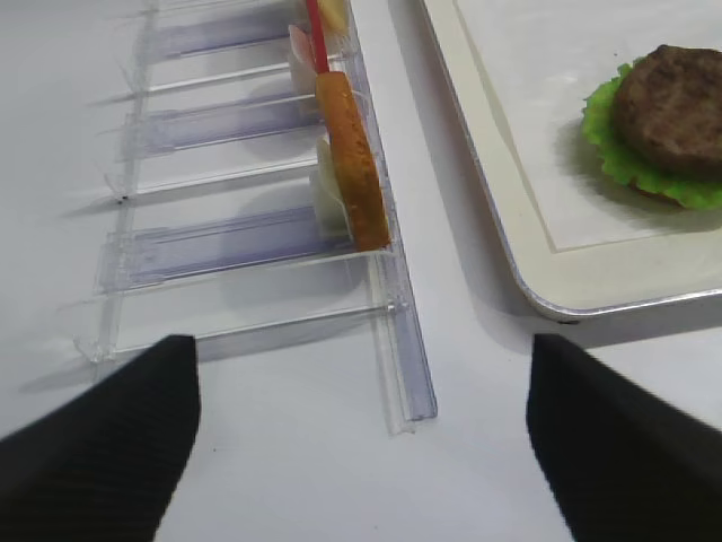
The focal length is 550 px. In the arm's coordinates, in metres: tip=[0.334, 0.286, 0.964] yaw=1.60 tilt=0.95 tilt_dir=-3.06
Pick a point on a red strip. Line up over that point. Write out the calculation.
Red strip: at (319, 34)
Where the gripper would land: (390, 495)
Offset right in the image ≈ -0.034 m
Offset up in the image ≈ 0.275 m
Image right, in the arm's axes = (cos(yaw), sin(yaw)) = (cos(1.60), sin(1.60)) = (-0.029, 1.000)
Image up, in the arm's axes = (-sin(yaw), cos(yaw)) = (-1.000, -0.029)
Move = offset right × image right + offset up × image up = -0.034 × (-0.029, 1.000) + 0.275 × (-1.000, -0.029) = (-0.274, -0.042) m
New position = tip + move = (0.334, 0.286) + (-0.274, -0.042) = (0.060, 0.244) m
Distance to move = √((-0.274)² + (-0.042)²) = 0.277 m
Lined up to begin with (within 0.02 m)? 0.277 ≥ 0.02, so no
